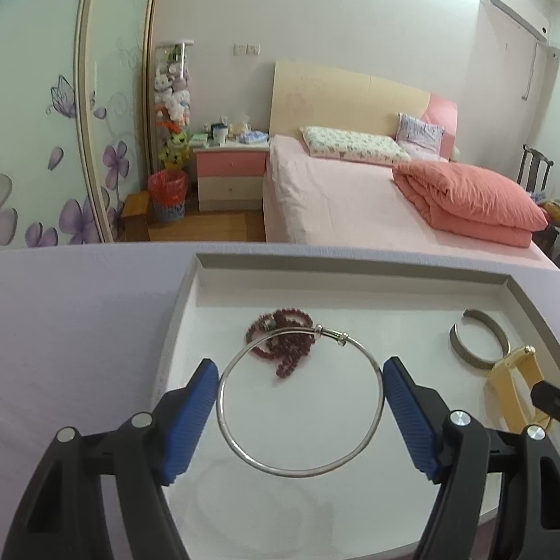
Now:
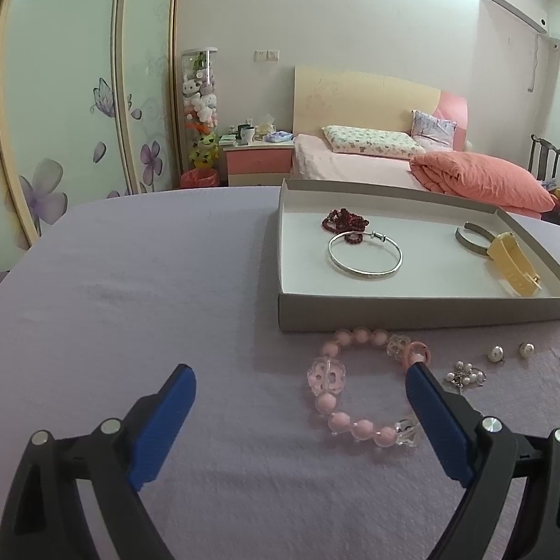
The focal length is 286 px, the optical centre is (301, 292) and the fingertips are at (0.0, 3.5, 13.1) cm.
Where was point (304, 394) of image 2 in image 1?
out of view
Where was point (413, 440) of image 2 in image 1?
out of view
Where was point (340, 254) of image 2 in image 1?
[264, 411]
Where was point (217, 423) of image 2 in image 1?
out of view
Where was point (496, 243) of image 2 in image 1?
[505, 367]
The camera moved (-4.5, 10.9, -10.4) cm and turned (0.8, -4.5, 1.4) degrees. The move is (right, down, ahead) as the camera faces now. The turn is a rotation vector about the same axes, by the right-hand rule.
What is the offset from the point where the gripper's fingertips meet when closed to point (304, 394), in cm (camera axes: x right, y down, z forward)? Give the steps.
In image 1: out of view, so can't triangulate
Depth ≈ 16.1 cm
Right of the camera ≈ 0.2 cm
Down from the camera ≈ 6.1 cm
Offset = (right, down, depth) − fingertips = (0.2, 6.1, 16.1) − (0.0, 3.5, 13.1) = (0.2, 2.6, 3.0) cm
Would closing now pinch that exact spot? no
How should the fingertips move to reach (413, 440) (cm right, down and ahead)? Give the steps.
In image 1: out of view, so can't triangulate
Depth ≈ 13.8 cm
Right of the camera ≈ 6.4 cm
Down from the camera ≈ 8.5 cm
Offset = (right, down, depth) − fingertips = (6.4, 8.5, 13.8) − (0.0, 3.5, 13.1) = (6.4, 5.0, 0.7) cm
Would closing now pinch that exact spot? no
